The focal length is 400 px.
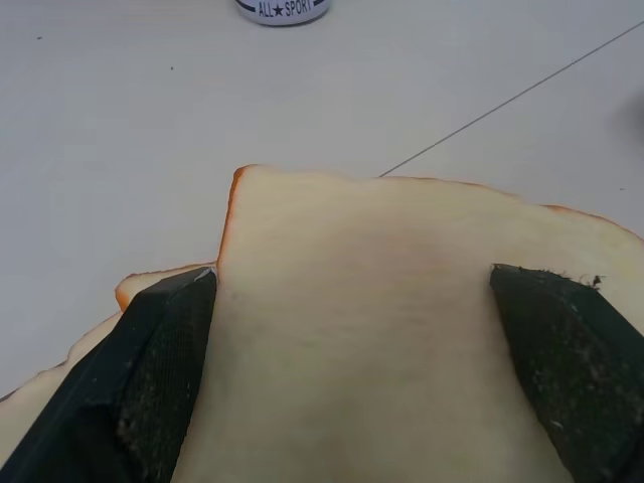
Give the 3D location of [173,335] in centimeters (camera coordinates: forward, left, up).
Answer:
(7.3, 2.7, -1.7)

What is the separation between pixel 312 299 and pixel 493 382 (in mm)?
46

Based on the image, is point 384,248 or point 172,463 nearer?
point 172,463

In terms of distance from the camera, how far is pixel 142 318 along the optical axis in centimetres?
6.9

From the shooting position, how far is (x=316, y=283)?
4.05 inches

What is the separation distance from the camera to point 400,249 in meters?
0.109

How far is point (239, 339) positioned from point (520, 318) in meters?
0.063

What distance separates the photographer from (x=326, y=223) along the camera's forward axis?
0.115 m

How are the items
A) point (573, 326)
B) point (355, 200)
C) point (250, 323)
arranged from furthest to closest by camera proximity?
1. point (355, 200)
2. point (250, 323)
3. point (573, 326)

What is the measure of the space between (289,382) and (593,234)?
98 millimetres

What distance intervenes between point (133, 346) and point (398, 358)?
56 millimetres

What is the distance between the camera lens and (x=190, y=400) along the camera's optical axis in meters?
0.081

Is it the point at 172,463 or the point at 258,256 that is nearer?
the point at 172,463

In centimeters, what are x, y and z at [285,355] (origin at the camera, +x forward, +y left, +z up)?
(9.1, 0.8, -2.5)

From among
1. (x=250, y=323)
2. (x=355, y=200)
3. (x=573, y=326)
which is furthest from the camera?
(x=355, y=200)

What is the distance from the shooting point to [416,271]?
105 millimetres

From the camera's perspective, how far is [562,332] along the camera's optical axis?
7.1cm

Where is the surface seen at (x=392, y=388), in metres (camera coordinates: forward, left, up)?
(0.087, -0.016, -0.032)

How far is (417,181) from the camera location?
0.403ft

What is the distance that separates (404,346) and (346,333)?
0.014 m

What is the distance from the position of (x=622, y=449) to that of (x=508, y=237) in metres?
0.065

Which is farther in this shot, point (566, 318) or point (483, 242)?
point (483, 242)

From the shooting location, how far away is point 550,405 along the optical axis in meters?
0.073
